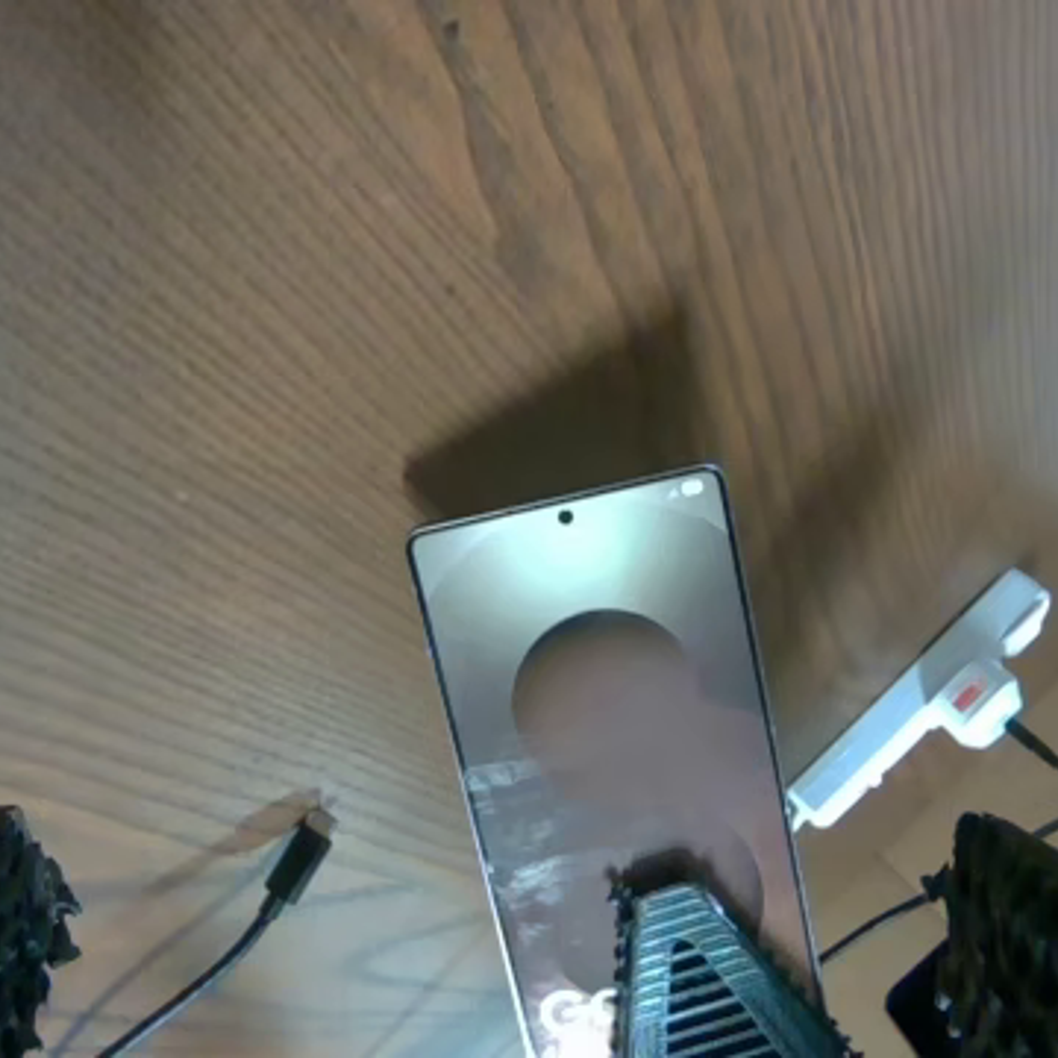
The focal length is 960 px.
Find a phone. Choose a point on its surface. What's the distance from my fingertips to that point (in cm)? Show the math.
Where the fingertips would meet: pixel (514, 868), depth ≈ 9.5 cm
Phone: pixel (592, 642), depth ≈ 22.3 cm
Ahead = object depth − fingertip depth = 22.3 − 9.5 = 12.8 cm
Right of the fingertips ≈ 1.7 cm
Down from the fingertips ≈ -0.8 cm
Distance = √(ahead² + right² + down²) = √(12.8² + 1.7² + (-0.8)²) = 12.9 cm
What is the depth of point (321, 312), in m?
0.194
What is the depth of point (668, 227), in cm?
23.7
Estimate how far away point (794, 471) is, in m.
0.357
